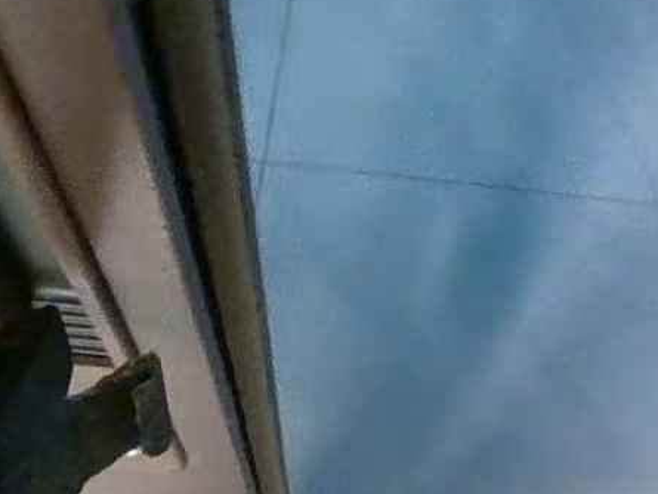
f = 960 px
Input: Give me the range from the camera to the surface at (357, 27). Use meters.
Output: The depth is 1.531 meters.
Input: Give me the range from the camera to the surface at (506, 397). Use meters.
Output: The depth is 1.276 meters.
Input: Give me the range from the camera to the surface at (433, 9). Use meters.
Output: The depth is 1.546 meters.
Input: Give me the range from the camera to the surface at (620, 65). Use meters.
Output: The depth is 1.500 meters.
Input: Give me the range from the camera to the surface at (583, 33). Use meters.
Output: The depth is 1.526 meters.
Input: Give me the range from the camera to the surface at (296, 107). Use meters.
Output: The depth is 1.472 meters.
